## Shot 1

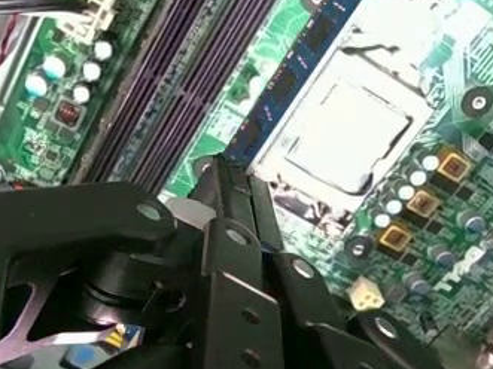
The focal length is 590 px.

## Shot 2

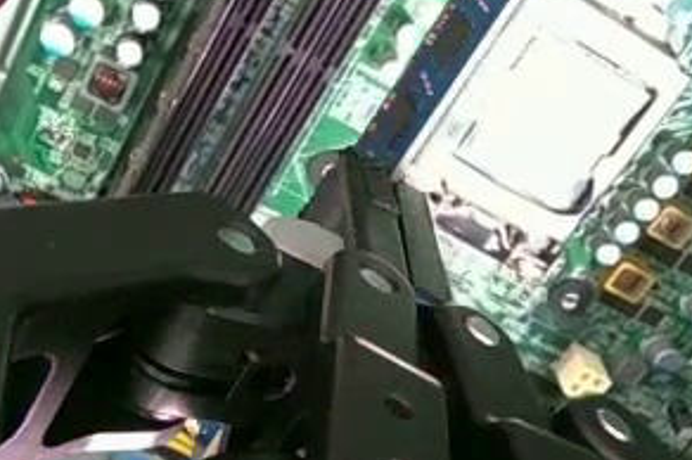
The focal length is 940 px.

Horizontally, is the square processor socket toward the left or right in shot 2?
right

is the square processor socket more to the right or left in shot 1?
right

